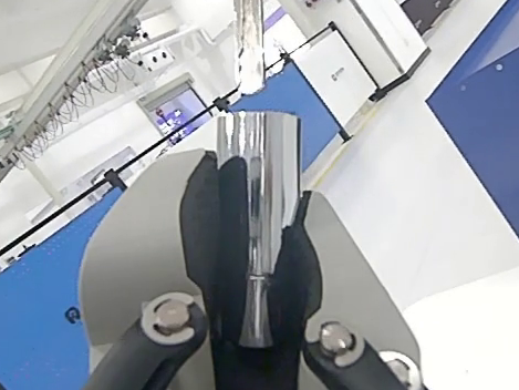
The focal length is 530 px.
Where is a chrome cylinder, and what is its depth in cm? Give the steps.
Position in the image: (263, 142)
Endpoints: (257, 111), (263, 347)
Span in pixels = √((263 − 257)² + (347 − 111)²) = 236 px
Physical span ≈ 5.1 cm
Distance = focal length × physical span / span in pixels = 530 × 5.1 / 236 = 11.5 cm
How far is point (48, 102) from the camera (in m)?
6.806
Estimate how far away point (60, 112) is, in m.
6.846
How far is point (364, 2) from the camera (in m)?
6.066
